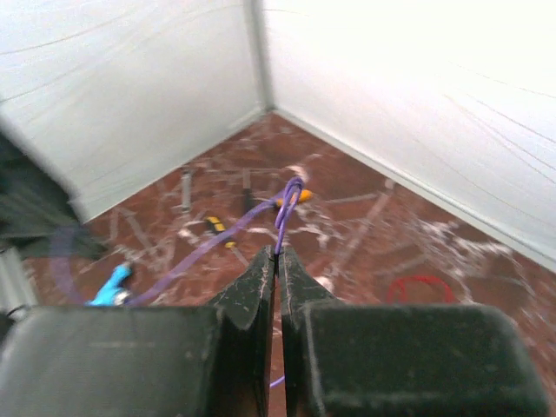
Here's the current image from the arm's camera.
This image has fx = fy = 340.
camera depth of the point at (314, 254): 64.2 cm
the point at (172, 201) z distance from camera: 77.1 cm
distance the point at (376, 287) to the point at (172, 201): 47.5 cm
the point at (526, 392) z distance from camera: 2.9 cm
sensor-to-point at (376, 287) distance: 58.6 cm
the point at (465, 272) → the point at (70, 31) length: 81.1 cm
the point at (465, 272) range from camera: 58.5 cm
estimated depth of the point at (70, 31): 59.8 cm
